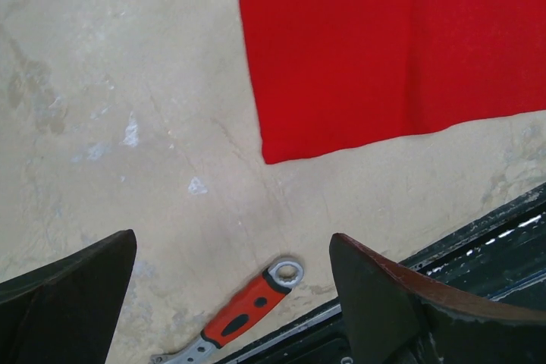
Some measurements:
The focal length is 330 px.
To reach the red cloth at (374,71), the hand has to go right.
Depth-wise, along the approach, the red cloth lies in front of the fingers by 144 millimeters.
